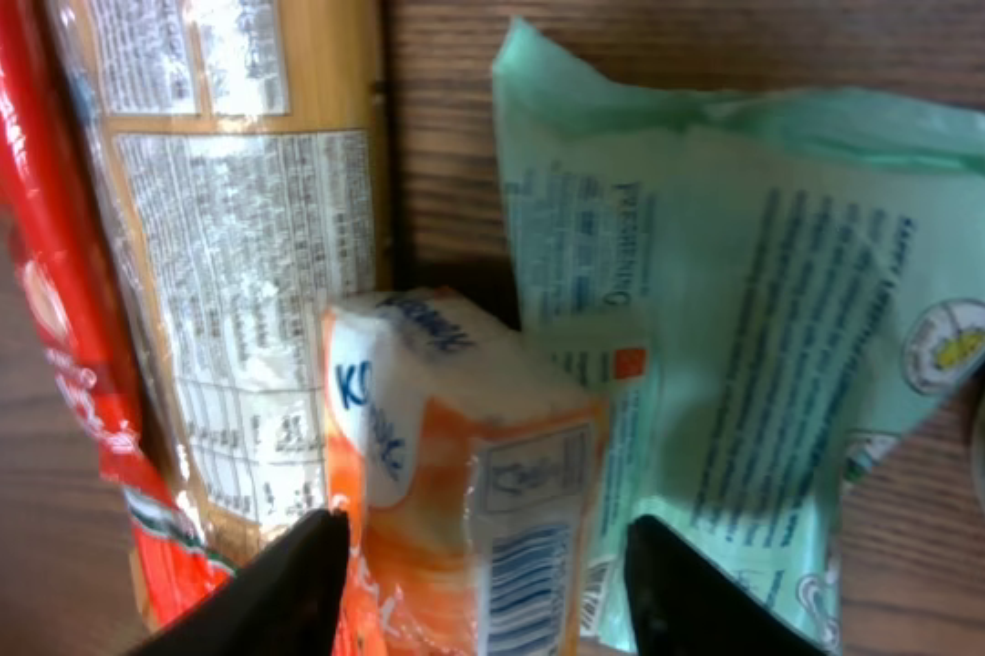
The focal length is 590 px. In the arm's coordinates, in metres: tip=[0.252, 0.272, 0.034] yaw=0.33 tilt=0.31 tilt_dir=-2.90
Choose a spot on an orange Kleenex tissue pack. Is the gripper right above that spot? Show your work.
Orange Kleenex tissue pack: pixel (466, 430)
Going straight down, the gripper lands at: (485, 542)
Offset right in the image: about -0.001 m
Offset up in the image: about 0.026 m
Image right, in the arm's axes = (cos(yaw), sin(yaw)) = (cos(0.33), sin(0.33)) = (0.946, 0.324)
Image up, in the arm's axes = (-sin(yaw), cos(yaw)) = (-0.324, 0.946)
Move = offset right * image right + offset up * image up = -0.001 * (0.946, 0.324) + 0.026 * (-0.324, 0.946) = (-0.009, 0.024) m
Goal = tip + move = (0.252, 0.272) + (-0.009, 0.024) = (0.243, 0.296) m
Length of the move = sqrt((-0.009)^2 + 0.024^2) = 0.026 m
Lined up (within 0.02 m)? 0.026 >= 0.02, so no
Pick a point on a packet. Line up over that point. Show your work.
Packet: pixel (810, 239)
Going straight down, the gripper lands at: (485, 542)
Offset right in the image: about 0.041 m
Offset up in the image: about 0.048 m
Image right, in the arm's axes = (cos(yaw), sin(yaw)) = (cos(0.33), sin(0.33)) = (0.946, 0.324)
Image up, in the arm's axes = (-sin(yaw), cos(yaw)) = (-0.324, 0.946)
Move = offset right * image right + offset up * image up = 0.041 * (0.946, 0.324) + 0.048 * (-0.324, 0.946) = (0.023, 0.059) m
Goal = tip + move = (0.252, 0.272) + (0.023, 0.059) = (0.275, 0.331) m
Length of the move = sqrt(0.023^2 + 0.059^2) = 0.063 m
Already lined up (within 0.02 m)? 0.063 >= 0.02, so no
